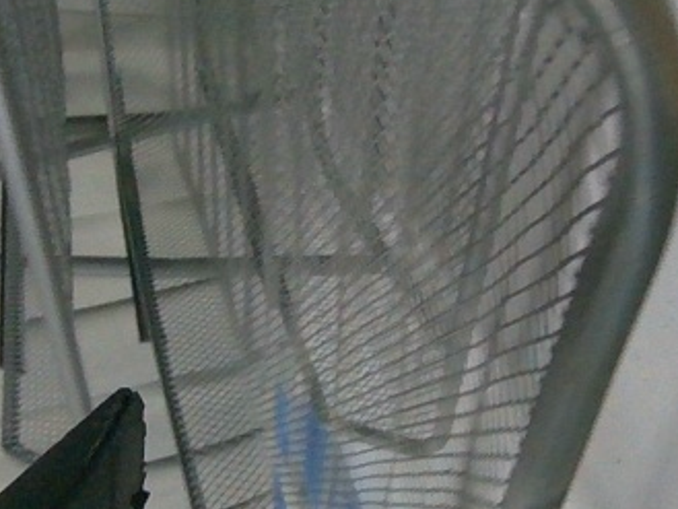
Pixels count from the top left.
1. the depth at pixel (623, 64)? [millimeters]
about 60 millimeters
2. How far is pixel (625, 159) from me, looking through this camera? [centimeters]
about 6.4 centimeters
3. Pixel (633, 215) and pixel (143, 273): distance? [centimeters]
about 31.0 centimeters
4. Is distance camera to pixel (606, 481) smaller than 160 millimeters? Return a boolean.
false
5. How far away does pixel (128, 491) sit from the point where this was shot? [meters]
about 0.096 meters
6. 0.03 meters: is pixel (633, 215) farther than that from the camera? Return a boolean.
true
